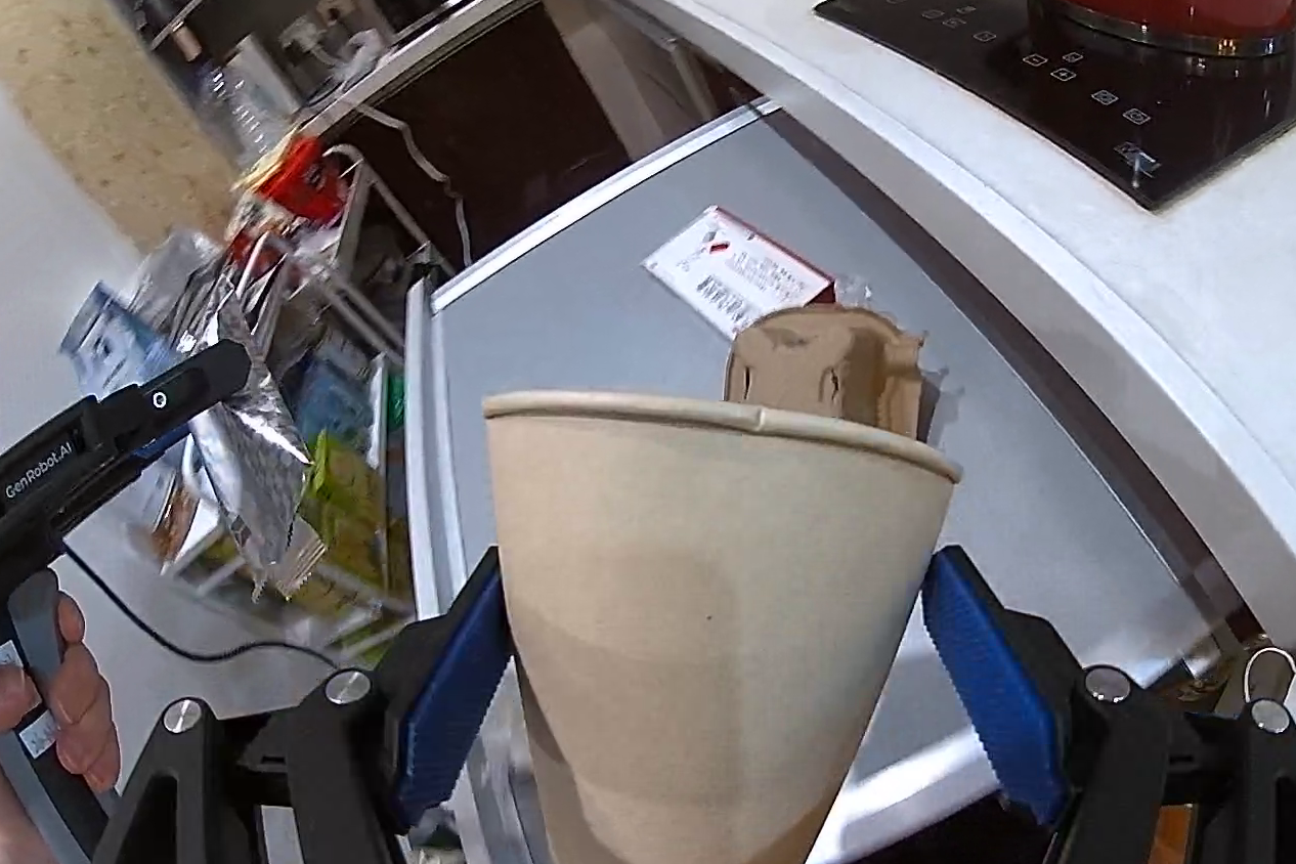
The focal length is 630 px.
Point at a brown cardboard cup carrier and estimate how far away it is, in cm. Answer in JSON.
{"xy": [831, 363], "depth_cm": 28.4}
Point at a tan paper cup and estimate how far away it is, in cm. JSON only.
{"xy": [708, 635], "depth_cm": 8.5}
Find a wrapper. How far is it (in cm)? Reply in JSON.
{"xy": [248, 471], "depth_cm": 16.4}
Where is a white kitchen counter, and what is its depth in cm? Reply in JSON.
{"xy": [1220, 328], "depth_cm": 16.2}
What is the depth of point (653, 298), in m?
0.45
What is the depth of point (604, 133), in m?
1.43
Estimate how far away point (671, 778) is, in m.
0.09
